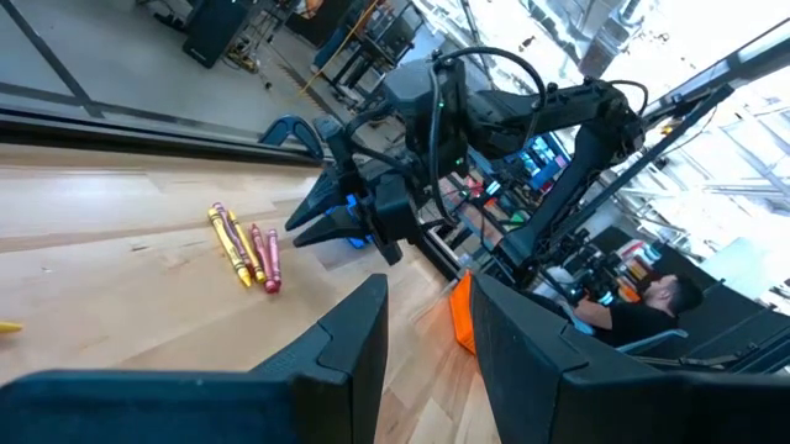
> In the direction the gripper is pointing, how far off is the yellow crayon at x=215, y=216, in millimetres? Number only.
261
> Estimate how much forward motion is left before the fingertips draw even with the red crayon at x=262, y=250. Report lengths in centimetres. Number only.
26.3
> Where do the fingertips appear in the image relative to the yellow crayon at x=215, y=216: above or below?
below
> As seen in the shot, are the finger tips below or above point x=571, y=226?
below
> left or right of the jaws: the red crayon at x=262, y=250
left
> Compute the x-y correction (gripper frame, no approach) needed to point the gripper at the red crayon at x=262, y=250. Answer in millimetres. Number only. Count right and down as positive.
(-144, 102)
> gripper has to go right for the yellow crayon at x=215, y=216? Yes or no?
no
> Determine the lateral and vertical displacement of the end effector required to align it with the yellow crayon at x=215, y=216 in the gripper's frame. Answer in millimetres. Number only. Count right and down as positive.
(-184, 66)
